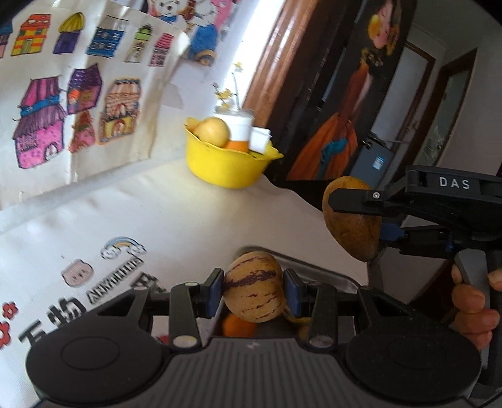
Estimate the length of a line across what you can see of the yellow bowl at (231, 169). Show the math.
Real size ≈ 16.4 cm
Edge pixels: (186, 154), (266, 168)
Apparent size = √((266 − 186)² + (168 − 154)²) = 81 px
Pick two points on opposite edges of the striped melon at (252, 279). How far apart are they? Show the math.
Real size ≈ 4.4 cm
Edge pixels: (249, 252), (257, 322)
Apparent size = √((257 − 249)² + (322 − 252)²) = 70 px
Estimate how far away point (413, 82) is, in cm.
160.7
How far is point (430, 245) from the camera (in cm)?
16.2
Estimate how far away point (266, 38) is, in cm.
43.9
